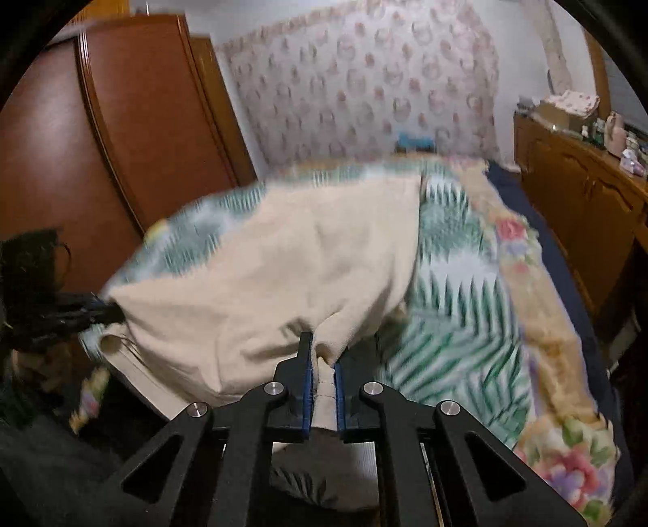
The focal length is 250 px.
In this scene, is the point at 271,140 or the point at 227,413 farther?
the point at 271,140

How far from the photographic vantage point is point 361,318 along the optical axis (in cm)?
12.3

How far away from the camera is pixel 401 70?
4.503ft

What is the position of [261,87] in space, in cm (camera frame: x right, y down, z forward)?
(-57.8, -166.0, 171.7)

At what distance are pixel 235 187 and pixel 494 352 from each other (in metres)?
1.58

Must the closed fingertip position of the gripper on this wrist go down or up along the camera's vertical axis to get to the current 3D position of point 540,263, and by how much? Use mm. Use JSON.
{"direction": "up", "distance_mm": 68}

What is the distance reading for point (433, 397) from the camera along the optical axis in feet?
0.40

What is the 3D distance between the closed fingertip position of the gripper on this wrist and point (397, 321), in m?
0.06

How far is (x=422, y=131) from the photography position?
1.65m

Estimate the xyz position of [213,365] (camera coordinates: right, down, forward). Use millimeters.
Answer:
(-65, 51, 128)

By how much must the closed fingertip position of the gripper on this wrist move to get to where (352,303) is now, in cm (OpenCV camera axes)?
(1.3, -2.2, 0.2)

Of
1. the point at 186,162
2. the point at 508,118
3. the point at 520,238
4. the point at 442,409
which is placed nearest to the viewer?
the point at 442,409

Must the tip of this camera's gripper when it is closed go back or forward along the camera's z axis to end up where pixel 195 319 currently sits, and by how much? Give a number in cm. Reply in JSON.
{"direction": "forward", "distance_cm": 2.2}

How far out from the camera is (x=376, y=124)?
1740 millimetres

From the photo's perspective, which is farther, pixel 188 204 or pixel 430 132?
pixel 430 132

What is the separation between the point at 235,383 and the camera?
118 mm

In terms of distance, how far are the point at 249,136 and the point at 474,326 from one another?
2521 millimetres

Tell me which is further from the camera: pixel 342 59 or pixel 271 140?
pixel 271 140

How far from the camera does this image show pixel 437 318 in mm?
160

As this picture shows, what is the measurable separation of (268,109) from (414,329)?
92.67 inches

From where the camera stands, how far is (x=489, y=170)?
37.39 inches

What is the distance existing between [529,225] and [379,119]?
1577 millimetres

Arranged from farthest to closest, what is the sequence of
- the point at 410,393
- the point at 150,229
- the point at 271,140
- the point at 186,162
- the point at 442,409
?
the point at 271,140 → the point at 186,162 → the point at 150,229 → the point at 410,393 → the point at 442,409

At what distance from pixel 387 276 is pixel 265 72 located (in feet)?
7.71

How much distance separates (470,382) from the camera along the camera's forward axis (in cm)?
11.9

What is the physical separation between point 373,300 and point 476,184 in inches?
38.78

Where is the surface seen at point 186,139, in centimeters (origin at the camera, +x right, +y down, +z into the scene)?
(-72.8, -71.2, 102.7)
